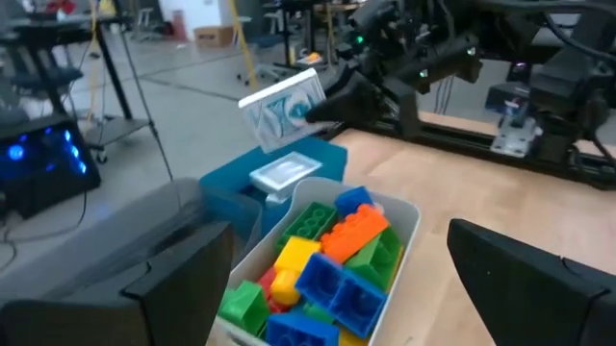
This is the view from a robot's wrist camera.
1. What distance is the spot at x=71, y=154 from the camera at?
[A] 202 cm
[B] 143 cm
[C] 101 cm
A
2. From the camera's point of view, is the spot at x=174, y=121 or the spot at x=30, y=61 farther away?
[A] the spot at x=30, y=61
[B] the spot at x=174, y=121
B
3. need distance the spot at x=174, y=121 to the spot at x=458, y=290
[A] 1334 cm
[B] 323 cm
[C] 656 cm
B
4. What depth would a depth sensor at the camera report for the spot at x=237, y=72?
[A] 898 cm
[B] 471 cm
B
